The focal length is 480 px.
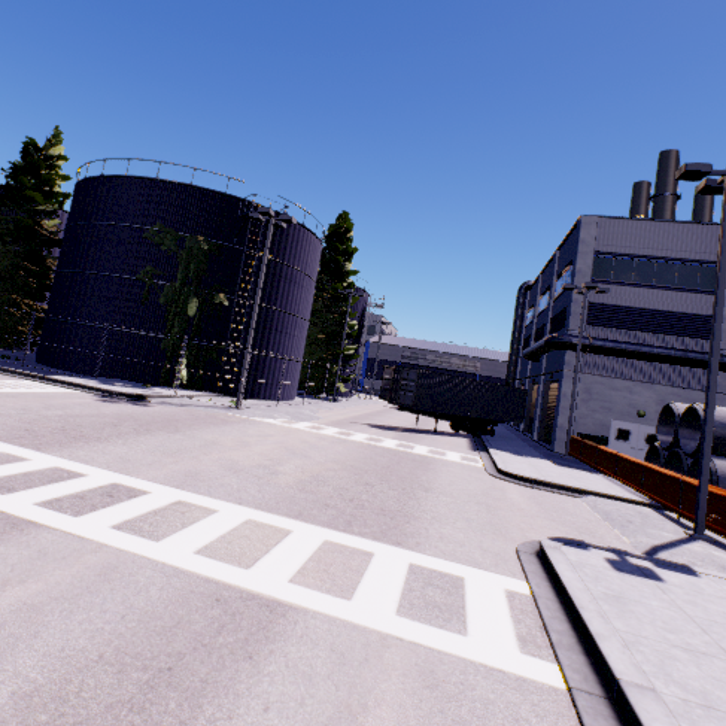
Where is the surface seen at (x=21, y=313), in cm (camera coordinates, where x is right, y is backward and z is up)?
(-2391, -3142, 348)

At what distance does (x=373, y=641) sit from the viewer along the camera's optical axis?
540cm

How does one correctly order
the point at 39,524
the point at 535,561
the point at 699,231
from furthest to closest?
1. the point at 699,231
2. the point at 535,561
3. the point at 39,524

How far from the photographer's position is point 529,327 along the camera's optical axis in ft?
165

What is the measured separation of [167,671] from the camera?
13.8 feet

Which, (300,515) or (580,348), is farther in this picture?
(580,348)

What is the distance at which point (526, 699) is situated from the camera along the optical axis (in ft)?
16.3

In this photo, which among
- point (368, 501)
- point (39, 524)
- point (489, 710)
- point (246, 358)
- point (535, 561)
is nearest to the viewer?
point (489, 710)

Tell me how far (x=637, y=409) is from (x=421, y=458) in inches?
699

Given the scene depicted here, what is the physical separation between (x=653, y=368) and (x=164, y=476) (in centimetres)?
2938

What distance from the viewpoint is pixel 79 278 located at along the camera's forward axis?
90.3ft

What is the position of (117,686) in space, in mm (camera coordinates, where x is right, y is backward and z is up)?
(-1983, -3917, -2566)

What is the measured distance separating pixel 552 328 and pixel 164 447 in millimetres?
31924

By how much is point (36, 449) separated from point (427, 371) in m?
22.0

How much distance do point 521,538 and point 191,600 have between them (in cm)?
730

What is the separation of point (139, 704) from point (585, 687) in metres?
4.23

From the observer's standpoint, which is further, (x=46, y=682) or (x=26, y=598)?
(x=26, y=598)

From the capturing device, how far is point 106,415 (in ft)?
52.1

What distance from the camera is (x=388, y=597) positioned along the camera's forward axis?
6.54 metres

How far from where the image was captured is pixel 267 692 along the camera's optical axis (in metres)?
4.25

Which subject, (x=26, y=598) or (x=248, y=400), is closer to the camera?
(x=26, y=598)

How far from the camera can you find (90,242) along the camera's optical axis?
2752 centimetres

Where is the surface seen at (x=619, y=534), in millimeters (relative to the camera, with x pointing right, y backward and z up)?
(6217, -12645, -4122)
